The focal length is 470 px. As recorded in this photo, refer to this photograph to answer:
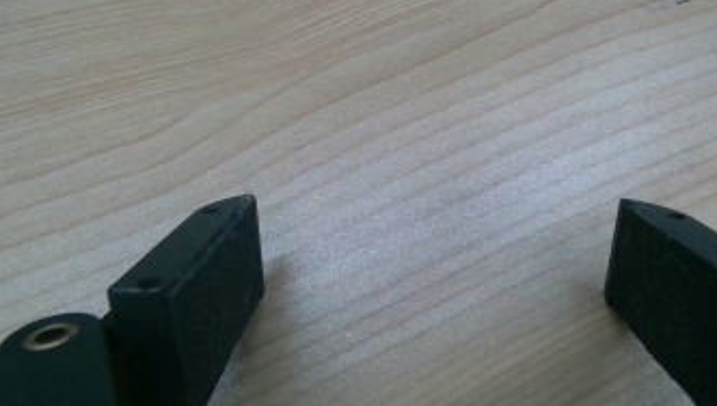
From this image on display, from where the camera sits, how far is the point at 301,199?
0.117 m

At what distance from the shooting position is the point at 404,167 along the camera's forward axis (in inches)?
4.72

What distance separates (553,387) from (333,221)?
0.195 feet

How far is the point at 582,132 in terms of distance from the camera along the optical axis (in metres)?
0.123

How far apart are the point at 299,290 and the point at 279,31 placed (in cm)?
8.6

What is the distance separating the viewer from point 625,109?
126mm

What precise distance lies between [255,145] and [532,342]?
0.083 m

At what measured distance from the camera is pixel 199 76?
141mm

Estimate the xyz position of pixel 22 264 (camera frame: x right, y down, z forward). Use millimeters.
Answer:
(-76, 14, 111)

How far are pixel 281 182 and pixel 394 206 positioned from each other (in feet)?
0.096

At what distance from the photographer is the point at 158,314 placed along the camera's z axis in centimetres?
7.5

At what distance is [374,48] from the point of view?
14.2 centimetres

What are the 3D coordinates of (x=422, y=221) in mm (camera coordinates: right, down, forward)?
(15, 4, 111)

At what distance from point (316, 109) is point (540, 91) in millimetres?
64

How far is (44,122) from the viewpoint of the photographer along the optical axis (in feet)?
0.440

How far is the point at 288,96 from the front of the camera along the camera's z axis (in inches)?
5.30

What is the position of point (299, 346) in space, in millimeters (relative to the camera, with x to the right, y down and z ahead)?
(-12, 30, 98)

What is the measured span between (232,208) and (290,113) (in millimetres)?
32

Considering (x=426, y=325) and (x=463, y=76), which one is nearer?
(x=426, y=325)

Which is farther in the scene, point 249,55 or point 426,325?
point 249,55
